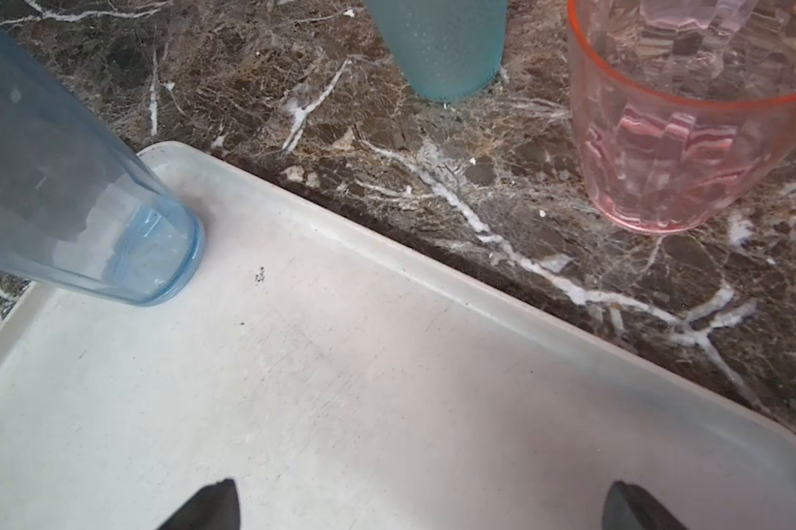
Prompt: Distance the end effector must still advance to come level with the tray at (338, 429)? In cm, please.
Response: 8.0 centimeters

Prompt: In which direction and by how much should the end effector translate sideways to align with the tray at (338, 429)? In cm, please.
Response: Left: 3.2 centimeters

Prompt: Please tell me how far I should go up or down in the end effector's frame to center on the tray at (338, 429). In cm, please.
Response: Down: 6.2 centimeters

